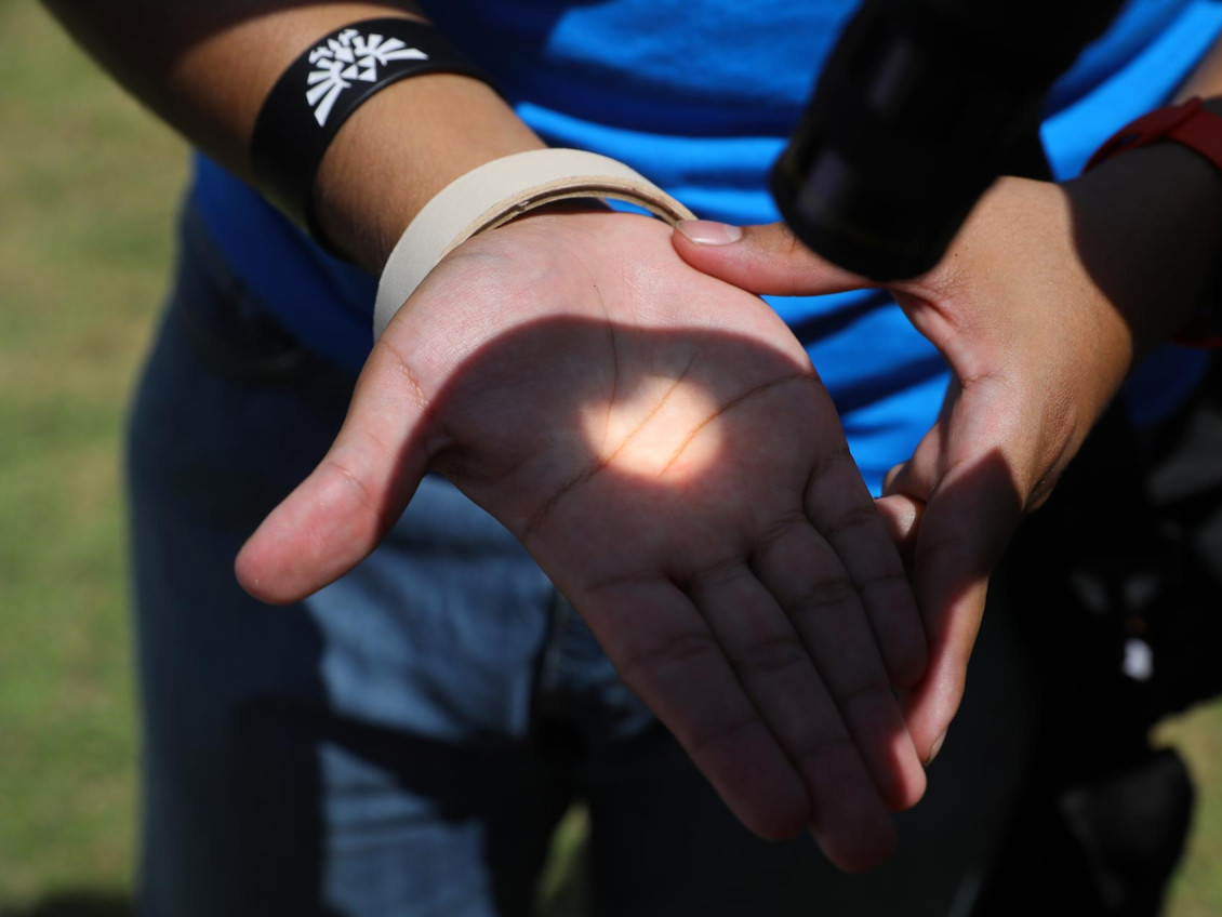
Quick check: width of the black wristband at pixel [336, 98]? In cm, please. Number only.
2.2
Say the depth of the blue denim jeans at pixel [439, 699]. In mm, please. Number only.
579
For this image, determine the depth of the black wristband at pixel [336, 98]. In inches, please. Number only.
19.8
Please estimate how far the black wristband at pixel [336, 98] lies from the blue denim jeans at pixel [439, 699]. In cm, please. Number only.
19.0
